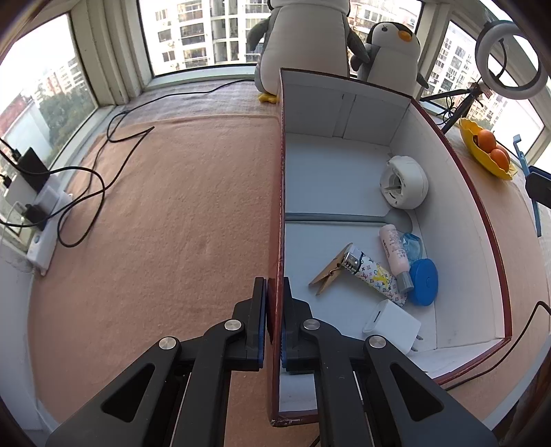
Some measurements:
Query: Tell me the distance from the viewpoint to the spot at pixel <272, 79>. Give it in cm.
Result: 30.2 cm
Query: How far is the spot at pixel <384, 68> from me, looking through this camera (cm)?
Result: 27.2 cm
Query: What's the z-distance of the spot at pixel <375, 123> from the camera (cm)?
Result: 25.7 cm
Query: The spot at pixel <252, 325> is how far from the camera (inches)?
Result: 3.1 in
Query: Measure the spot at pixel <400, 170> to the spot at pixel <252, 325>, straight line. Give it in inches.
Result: 8.4 in
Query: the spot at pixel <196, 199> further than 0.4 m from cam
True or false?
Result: False
